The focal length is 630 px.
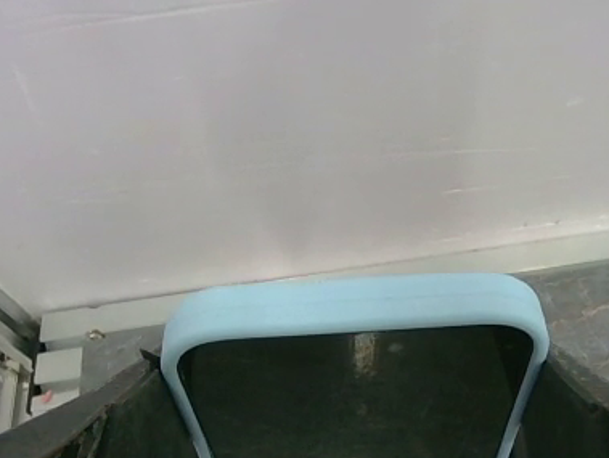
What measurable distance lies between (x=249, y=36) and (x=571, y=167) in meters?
0.20

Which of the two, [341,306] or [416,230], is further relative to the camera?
[416,230]

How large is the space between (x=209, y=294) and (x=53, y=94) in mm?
214

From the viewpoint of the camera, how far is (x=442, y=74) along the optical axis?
0.987 feet

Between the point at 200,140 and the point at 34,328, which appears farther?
the point at 34,328

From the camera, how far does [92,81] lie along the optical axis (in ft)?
0.96

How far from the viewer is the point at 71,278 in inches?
16.26

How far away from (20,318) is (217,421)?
0.35 m

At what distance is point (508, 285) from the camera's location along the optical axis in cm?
11.3

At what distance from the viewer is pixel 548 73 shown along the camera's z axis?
0.30 metres

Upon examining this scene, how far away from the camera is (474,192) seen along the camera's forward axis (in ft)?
1.23

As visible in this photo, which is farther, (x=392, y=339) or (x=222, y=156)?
(x=222, y=156)

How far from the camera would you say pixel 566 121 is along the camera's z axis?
1.089 feet

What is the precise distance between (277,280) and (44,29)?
215 mm

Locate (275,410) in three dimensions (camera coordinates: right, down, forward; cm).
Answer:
(-0.6, 3.7, 12.6)

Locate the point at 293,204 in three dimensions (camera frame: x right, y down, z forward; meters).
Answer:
(-0.006, -0.013, 0.371)

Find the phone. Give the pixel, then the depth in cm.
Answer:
(351, 450), 14.0 cm

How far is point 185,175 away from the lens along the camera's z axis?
0.34m
